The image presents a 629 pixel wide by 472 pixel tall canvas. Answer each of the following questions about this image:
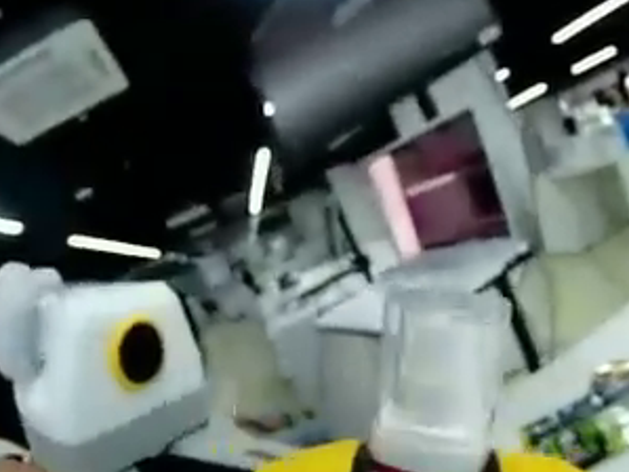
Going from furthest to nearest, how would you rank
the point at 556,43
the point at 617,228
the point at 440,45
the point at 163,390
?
the point at 556,43 → the point at 617,228 → the point at 440,45 → the point at 163,390

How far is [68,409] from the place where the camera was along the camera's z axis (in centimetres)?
12.1

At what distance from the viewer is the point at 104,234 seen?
4922 millimetres

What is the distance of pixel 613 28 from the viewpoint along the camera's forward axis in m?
3.925

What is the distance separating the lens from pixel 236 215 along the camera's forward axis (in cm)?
515.5

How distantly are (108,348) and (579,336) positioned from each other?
226.8 cm

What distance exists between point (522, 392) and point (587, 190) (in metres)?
3.186

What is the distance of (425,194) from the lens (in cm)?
78.4

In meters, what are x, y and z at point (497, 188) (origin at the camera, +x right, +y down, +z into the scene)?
(0.271, -0.072, 0.625)

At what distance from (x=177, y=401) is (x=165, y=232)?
5393 mm

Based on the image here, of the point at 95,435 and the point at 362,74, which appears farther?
the point at 362,74

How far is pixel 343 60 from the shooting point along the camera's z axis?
2.450 ft

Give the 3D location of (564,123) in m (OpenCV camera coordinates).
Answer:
(2.776, -1.321, 4.373)

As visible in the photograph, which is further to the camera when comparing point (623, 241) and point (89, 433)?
point (623, 241)

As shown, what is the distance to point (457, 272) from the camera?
66.8 centimetres

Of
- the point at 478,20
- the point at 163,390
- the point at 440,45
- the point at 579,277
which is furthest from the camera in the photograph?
the point at 579,277

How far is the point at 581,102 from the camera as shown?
4273mm

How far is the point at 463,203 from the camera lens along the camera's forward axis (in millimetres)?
700

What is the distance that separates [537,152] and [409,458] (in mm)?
4033

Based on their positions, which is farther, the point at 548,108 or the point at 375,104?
the point at 548,108

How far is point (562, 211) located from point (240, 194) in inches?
136.21

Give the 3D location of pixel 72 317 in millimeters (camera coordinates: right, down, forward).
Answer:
(-81, 25, 130)

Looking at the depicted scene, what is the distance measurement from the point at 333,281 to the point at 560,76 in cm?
440.2
